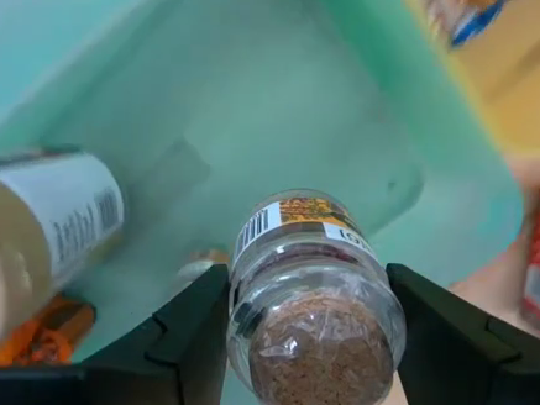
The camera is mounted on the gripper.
closest to cam between the point at (316, 245) and the point at (371, 42)?
the point at (316, 245)
quick q: the point at (415, 22) under 0.22 meters from the cam? Answer yes or no.
yes
Please determine how far apart the point at (494, 42) and the point at (392, 277) are. Measure in meters.
0.164 meters
